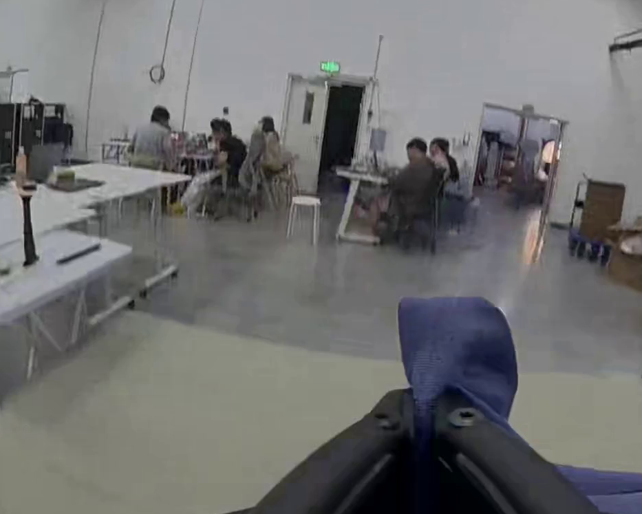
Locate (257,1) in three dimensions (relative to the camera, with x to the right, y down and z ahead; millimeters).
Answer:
(-1398, -4511, 6100)

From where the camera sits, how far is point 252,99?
6656 mm

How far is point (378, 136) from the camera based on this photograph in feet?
21.189

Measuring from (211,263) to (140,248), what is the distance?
74.6cm

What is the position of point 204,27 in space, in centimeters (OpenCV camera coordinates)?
(-239.6, -412.0, 636.5)

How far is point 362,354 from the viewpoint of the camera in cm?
221.1

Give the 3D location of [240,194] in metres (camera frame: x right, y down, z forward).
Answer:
(-0.985, -0.731, 4.675)

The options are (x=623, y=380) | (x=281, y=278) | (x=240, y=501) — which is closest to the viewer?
(x=240, y=501)

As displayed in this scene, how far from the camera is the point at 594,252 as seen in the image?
4.728 metres

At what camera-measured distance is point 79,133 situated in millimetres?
7288

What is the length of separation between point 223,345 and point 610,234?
4847 millimetres

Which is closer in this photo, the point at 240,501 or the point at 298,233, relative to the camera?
the point at 240,501

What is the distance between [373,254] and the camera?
13.403 ft

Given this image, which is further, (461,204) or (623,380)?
(461,204)

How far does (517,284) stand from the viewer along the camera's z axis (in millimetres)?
3570

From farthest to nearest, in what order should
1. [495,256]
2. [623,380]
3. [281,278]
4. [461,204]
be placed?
1. [461,204]
2. [495,256]
3. [281,278]
4. [623,380]

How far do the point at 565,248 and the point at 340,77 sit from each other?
472.7 cm

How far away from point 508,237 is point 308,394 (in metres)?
5.268

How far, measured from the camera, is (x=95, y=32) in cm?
663.8

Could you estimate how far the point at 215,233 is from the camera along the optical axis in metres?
4.184

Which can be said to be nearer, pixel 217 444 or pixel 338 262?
pixel 217 444

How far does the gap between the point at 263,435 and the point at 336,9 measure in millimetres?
6913

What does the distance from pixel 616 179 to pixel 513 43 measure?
337.4cm
